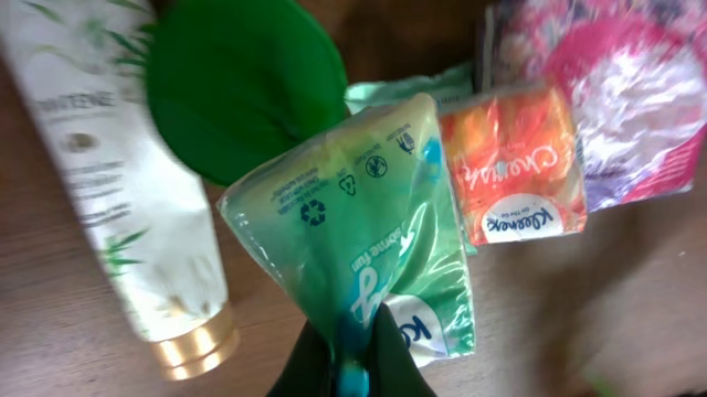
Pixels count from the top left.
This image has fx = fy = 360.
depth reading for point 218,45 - 4.4 inches
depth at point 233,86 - 4.6 inches
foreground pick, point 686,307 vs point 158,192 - Point 158,192
